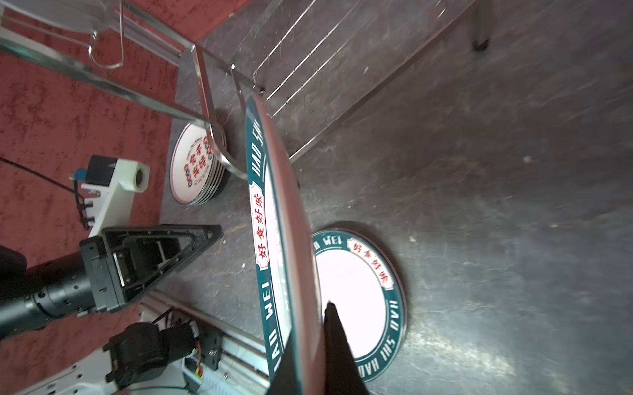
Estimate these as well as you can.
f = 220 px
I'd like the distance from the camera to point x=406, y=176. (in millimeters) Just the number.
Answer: 296
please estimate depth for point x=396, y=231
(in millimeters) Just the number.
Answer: 295
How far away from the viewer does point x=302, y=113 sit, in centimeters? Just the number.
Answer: 41.2
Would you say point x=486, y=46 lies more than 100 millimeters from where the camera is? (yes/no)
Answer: Yes
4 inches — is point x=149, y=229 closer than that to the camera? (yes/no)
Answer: No
